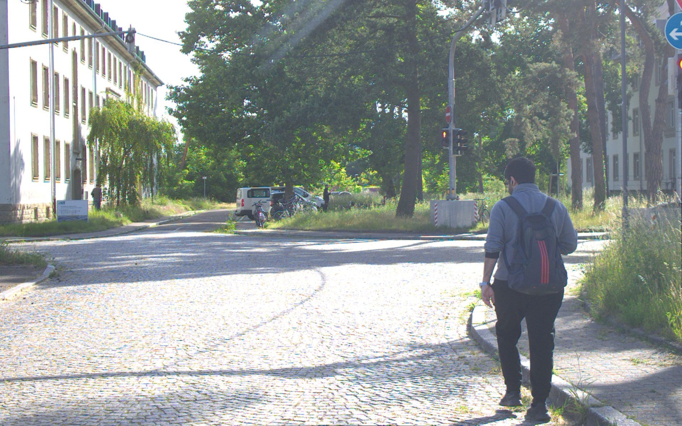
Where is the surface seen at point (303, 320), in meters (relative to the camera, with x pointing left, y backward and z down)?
(0.42, -14.47, 1.31)

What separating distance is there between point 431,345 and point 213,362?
2.57m

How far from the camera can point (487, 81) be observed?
43283 millimetres

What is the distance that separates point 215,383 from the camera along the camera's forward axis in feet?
31.7

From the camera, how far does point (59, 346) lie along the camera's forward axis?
12.3m

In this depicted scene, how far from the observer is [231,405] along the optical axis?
8651mm

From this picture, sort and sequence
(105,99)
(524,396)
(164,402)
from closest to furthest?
(524,396) < (164,402) < (105,99)

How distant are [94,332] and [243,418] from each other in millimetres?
5488

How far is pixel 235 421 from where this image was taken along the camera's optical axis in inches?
318

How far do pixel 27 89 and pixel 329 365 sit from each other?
146 ft

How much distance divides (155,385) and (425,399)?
2.16 meters

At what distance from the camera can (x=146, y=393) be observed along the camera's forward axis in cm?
925

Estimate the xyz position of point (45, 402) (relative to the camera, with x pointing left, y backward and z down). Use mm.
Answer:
(2149, -8933, 1410)

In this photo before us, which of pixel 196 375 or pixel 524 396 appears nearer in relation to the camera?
pixel 524 396

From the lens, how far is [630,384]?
905 cm

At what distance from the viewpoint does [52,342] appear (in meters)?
12.6

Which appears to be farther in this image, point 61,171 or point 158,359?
point 61,171

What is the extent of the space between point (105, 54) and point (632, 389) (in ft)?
229

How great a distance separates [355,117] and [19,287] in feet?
98.4

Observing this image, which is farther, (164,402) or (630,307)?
(630,307)

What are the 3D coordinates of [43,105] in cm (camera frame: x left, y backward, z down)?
(1362, -5624, -474)

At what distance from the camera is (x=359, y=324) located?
14211 millimetres

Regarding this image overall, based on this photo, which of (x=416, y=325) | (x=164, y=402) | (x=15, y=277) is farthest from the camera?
(x=15, y=277)
